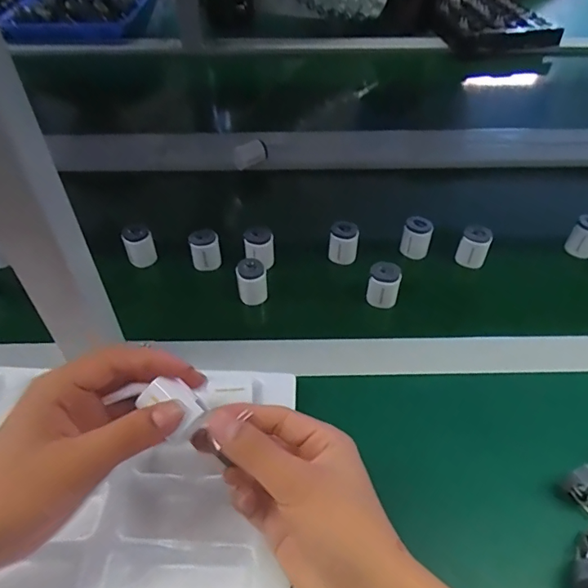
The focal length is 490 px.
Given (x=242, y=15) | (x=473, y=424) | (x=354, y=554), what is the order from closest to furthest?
(x=354, y=554) → (x=473, y=424) → (x=242, y=15)

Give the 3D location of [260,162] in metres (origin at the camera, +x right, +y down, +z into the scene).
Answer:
(-0.045, -0.180, 0.670)

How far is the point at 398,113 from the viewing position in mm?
1101

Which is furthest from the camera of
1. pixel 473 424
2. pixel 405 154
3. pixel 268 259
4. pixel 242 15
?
pixel 242 15

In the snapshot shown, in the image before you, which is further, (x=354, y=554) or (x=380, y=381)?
(x=380, y=381)

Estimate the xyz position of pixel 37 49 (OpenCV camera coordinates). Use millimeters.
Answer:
(-488, -466, 931)

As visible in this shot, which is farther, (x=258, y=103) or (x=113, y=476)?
(x=258, y=103)

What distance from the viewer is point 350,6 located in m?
0.907

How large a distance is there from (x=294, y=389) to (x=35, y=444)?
7.83 inches

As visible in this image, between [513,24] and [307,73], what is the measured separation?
0.410m

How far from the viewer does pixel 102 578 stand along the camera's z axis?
0.312 m

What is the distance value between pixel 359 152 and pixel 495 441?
0.517 m

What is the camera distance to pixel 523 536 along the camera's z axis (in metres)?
0.348

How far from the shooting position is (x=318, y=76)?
3.375 feet

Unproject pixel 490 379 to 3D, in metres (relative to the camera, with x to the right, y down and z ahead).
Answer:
(0.176, 0.076, 0.438)

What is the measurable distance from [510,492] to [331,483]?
174 millimetres

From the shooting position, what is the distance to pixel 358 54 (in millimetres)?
967

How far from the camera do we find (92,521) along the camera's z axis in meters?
0.335

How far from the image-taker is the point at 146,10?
0.981 metres

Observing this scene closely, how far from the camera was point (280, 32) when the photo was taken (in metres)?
1.020

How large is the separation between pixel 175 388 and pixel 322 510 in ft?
0.364

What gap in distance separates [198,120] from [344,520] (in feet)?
3.201

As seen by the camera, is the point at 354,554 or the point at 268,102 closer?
the point at 354,554
